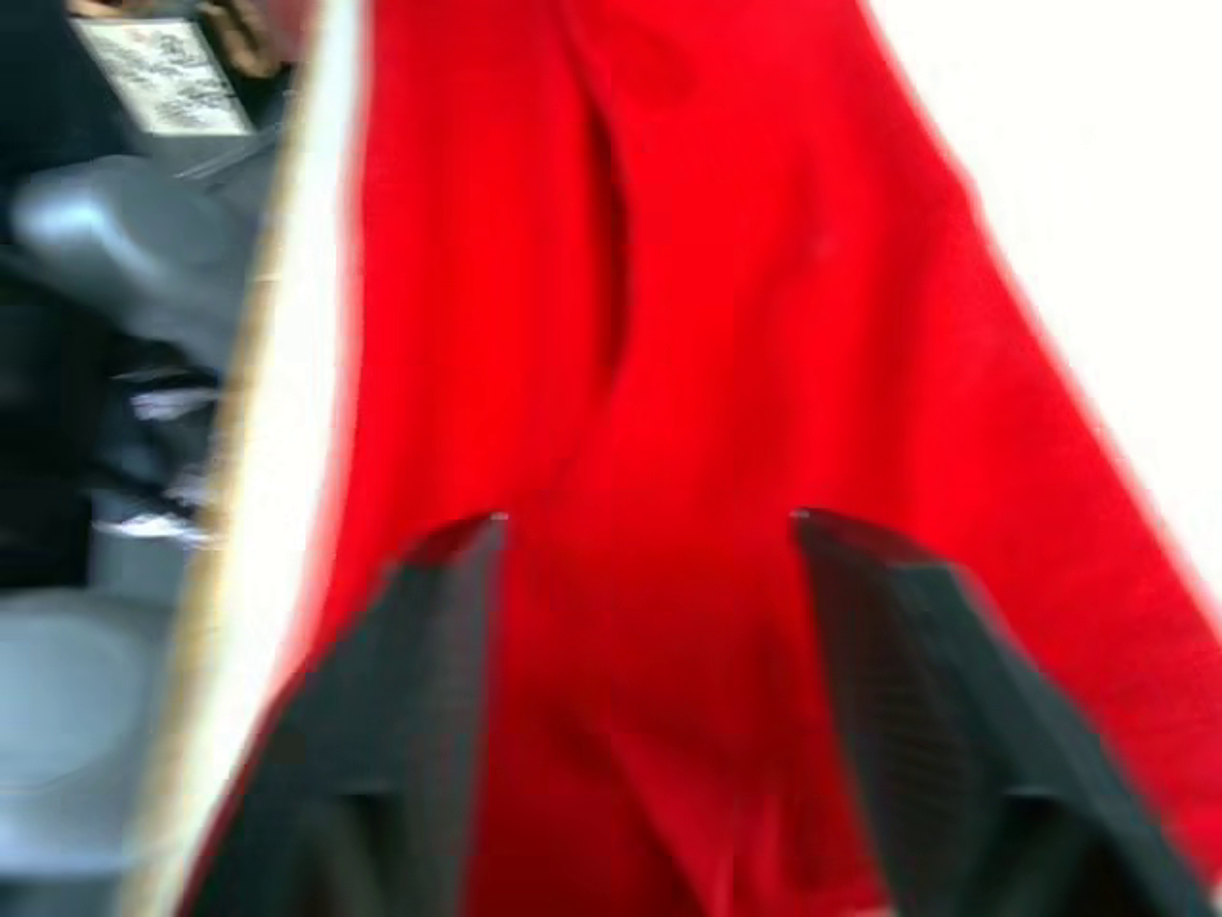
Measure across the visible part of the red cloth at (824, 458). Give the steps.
Actual span: about 12.7 cm
Opposite edges: (352, 458), (1104, 458)
Span in pixels = 1104 - 352 = 752 px
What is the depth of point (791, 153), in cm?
17.0
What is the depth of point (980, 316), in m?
0.14
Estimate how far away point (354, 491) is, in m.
0.13
